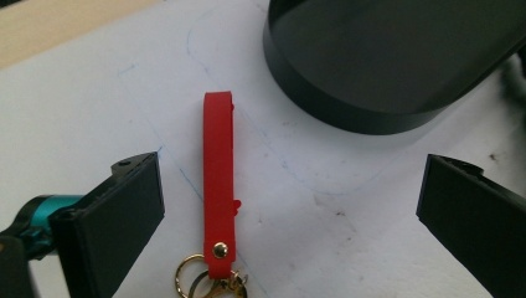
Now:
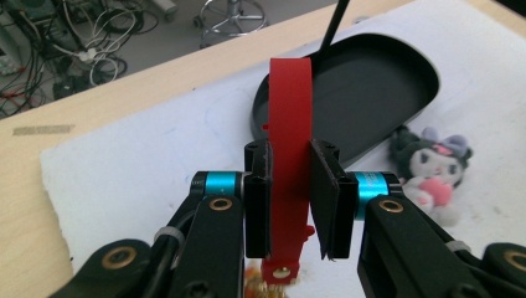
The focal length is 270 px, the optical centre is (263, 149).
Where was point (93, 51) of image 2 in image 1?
out of view
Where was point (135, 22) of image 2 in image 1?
out of view
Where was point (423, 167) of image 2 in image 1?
out of view
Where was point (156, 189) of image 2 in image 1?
[106, 172]
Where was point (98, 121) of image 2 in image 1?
[11, 61]
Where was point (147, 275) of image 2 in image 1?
on the gripper
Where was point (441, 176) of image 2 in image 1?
out of view
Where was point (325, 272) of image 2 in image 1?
out of view
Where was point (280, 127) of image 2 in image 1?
moved
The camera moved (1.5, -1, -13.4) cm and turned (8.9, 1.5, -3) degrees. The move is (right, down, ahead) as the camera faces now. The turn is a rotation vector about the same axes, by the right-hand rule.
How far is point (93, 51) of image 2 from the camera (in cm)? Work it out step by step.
Match in image 1: out of view, so can't triangulate
Depth ≈ 121.6 cm
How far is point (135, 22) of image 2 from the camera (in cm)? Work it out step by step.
Match in image 1: out of view, so can't triangulate
Depth ≈ 137.7 cm
